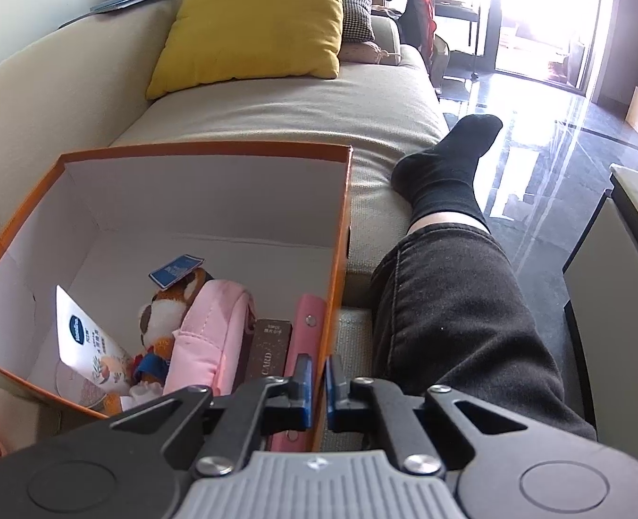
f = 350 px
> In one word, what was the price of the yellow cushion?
Unknown
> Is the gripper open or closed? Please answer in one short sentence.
The gripper is nearly closed, with only a small gap between its fingertips.
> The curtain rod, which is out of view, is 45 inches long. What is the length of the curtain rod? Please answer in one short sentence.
The curtain rod is 45 inches long.
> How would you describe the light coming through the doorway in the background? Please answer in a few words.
Very bright and overexposed.
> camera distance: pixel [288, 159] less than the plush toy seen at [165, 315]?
No
